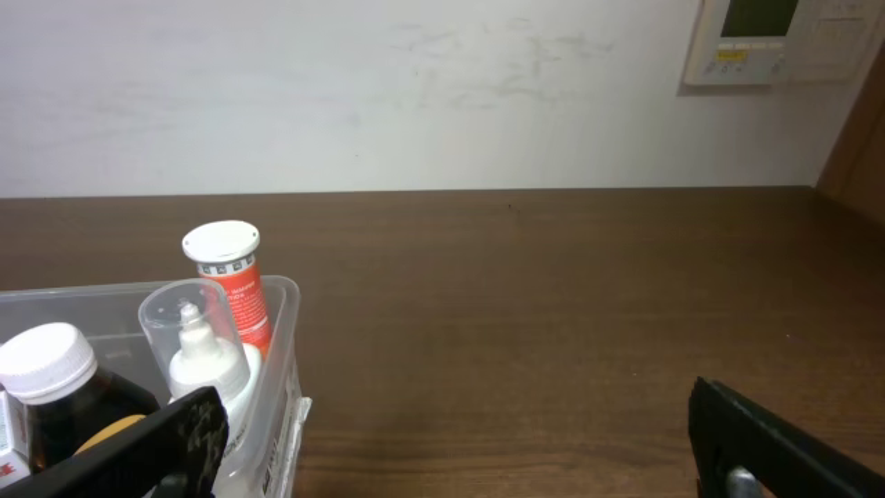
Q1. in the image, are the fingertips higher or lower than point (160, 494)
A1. higher

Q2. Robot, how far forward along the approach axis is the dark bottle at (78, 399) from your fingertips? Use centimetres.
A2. 7.8 cm

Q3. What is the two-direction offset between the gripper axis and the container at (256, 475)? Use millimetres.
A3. left: 74 mm, then down: 87 mm

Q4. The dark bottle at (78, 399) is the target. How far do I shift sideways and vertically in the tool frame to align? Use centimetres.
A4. left: 16.0 cm, then down: 7.2 cm

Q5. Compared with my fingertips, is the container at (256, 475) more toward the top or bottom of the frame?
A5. bottom

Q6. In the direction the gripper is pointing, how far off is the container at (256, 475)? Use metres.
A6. 0.053 m

